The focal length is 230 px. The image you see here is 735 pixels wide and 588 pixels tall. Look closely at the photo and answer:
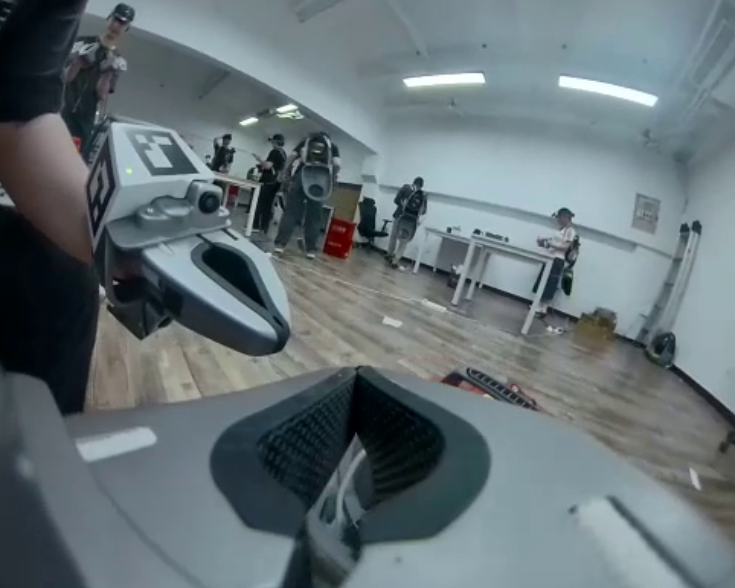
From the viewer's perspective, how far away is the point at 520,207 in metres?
3.347

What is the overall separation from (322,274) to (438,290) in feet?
5.650

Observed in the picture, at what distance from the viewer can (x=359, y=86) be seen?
9.698ft

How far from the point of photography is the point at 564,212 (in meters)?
2.794

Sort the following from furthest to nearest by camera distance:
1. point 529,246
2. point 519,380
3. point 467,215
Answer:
point 467,215 → point 529,246 → point 519,380

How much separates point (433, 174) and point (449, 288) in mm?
2385

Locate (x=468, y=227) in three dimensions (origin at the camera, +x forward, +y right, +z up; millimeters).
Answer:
(3985, 1899, 1187)

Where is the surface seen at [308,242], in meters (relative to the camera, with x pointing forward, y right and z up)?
(2.353, -0.623, 0.532)

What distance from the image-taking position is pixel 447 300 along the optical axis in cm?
269.8

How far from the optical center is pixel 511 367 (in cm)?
148.3

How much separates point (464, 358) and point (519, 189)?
3502 mm

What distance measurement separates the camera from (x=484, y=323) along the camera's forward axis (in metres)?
2.204

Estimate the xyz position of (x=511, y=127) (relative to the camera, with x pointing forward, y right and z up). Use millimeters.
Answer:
(3054, 2617, 2838)

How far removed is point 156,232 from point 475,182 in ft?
15.229

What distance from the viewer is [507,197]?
345.6 centimetres

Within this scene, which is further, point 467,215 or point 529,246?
point 467,215

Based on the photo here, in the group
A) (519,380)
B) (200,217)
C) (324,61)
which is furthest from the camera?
(324,61)

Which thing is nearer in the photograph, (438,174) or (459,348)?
(459,348)

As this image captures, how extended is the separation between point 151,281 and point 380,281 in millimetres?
2406

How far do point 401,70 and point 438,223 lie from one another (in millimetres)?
2931

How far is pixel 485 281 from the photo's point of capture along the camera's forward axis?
385.2cm

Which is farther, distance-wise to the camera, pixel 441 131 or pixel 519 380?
pixel 441 131

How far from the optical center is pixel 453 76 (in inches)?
91.59
